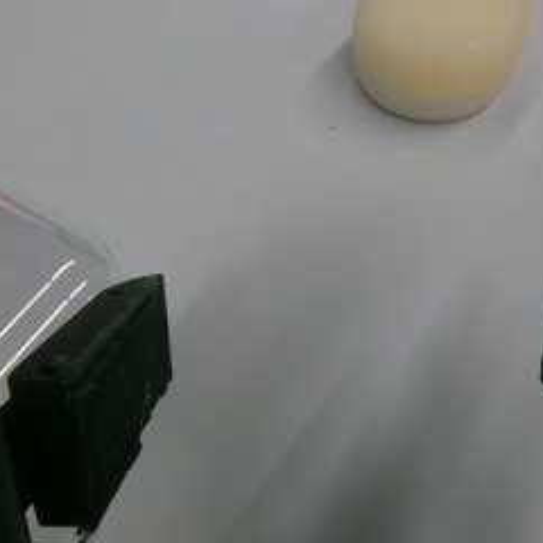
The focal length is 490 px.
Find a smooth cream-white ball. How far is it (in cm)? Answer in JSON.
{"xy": [440, 48], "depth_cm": 16.8}
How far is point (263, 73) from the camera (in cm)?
21.6
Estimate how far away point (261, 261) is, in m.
0.171
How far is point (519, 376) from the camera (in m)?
0.146
